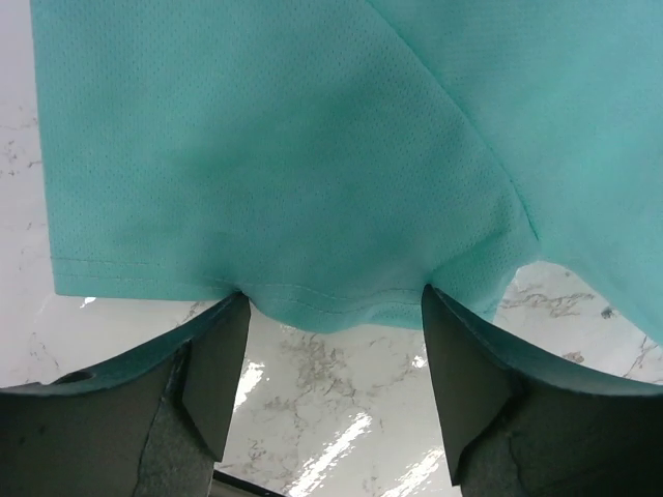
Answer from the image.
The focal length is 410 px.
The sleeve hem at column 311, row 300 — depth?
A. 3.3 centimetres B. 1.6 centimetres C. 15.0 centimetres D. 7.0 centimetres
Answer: C
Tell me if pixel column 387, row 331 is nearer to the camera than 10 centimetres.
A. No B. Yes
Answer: A
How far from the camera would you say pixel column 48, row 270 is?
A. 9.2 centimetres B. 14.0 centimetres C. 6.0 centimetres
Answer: B
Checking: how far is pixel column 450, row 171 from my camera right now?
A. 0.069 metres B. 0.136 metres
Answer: B
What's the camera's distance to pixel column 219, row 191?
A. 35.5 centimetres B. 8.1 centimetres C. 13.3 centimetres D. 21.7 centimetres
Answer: C
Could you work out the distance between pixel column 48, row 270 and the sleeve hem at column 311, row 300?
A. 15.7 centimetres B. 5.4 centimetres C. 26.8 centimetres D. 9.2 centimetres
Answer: D
